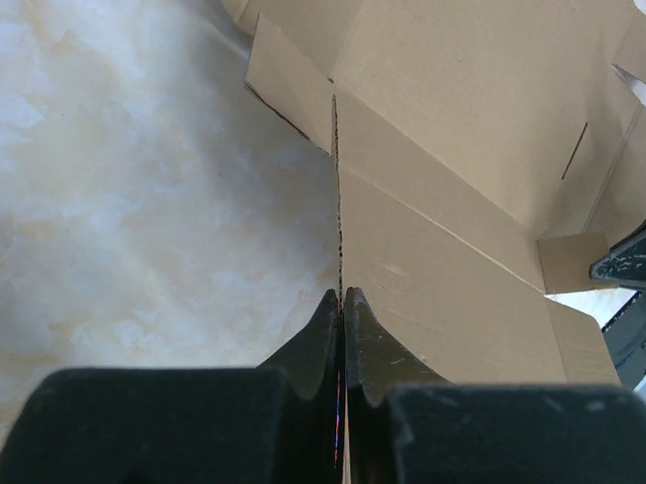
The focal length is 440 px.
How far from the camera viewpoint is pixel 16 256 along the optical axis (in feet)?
0.773

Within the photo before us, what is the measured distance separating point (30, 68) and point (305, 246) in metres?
0.180

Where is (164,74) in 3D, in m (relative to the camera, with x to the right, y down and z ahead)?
(-0.088, -0.094, 0.247)

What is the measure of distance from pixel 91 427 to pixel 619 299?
1.906ft

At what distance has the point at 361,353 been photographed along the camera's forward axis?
0.295 feet

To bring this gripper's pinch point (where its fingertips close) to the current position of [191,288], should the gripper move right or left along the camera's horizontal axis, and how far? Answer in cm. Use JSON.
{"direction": "left", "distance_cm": 9.0}

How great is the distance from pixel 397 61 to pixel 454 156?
0.087 metres

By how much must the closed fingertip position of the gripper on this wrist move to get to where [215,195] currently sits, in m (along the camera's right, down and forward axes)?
(-0.074, -0.048, 0.123)

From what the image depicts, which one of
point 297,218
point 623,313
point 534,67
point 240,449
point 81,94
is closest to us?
point 240,449

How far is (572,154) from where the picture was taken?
1.304ft

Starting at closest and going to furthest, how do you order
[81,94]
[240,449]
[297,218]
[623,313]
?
[240,449], [81,94], [297,218], [623,313]

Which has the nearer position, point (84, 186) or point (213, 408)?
point (213, 408)

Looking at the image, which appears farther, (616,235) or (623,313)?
(623,313)

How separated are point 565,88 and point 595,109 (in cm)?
4.9

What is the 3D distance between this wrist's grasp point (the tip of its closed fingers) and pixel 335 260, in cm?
16.8

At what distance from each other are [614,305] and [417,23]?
39.4 cm

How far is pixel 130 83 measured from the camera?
241mm

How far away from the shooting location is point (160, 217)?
0.858ft

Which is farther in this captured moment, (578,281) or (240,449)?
(578,281)

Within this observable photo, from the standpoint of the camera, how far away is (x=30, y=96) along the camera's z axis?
22.5 cm

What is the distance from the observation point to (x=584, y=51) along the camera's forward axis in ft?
1.250

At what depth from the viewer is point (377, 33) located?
0.292 m

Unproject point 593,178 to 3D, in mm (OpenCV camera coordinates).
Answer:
(269, -63, 417)

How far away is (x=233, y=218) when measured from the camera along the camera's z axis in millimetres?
279

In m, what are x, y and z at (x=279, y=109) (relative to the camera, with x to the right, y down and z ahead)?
(-0.026, -0.079, 0.262)

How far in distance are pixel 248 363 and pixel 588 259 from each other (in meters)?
0.298

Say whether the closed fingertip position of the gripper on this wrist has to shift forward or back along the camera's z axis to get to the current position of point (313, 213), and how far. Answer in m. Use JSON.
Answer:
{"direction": "forward", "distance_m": 0.153}
